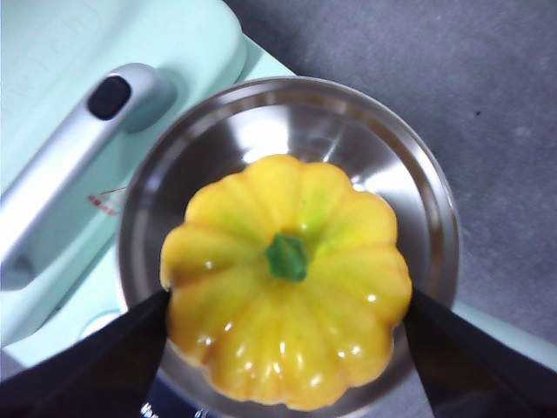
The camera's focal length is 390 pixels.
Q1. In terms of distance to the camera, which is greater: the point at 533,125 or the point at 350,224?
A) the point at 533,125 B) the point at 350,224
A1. A)

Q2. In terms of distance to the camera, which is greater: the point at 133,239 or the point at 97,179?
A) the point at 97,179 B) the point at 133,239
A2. A)

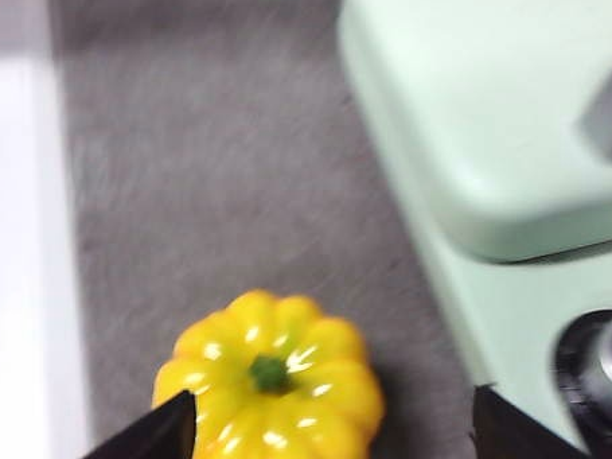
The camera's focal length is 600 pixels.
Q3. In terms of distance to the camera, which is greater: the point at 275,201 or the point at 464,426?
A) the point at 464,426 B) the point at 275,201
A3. B)

